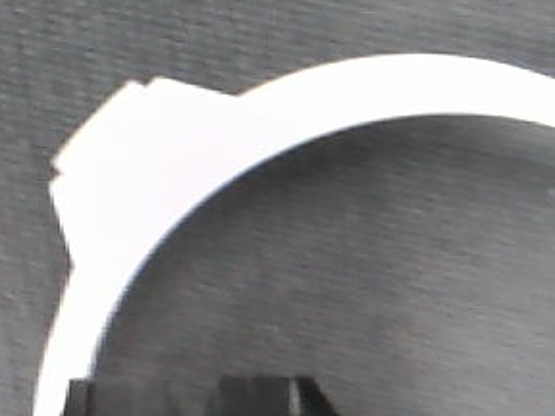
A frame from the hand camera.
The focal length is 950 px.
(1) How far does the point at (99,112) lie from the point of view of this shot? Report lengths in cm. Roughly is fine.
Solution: 15
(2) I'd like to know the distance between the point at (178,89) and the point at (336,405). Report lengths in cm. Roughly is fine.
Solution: 6
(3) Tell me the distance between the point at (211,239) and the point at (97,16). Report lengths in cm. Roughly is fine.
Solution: 4
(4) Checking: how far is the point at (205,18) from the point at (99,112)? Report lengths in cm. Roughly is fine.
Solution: 2
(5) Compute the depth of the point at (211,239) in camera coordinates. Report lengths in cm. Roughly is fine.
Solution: 16
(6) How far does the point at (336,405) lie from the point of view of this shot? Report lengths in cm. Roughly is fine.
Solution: 17
